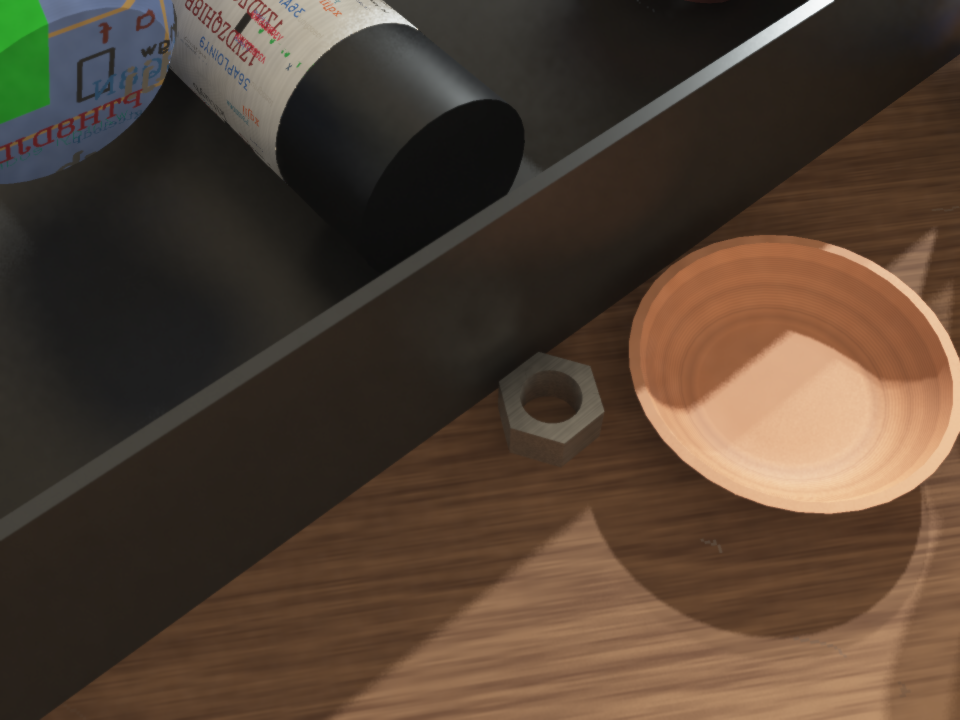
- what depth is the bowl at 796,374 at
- 311 mm.
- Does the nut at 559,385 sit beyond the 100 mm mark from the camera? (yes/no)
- Yes.
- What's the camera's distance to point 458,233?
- 247 mm.
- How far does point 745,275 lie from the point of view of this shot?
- 322 mm.
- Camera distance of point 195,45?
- 324 mm.
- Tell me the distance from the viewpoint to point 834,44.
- 312 mm.
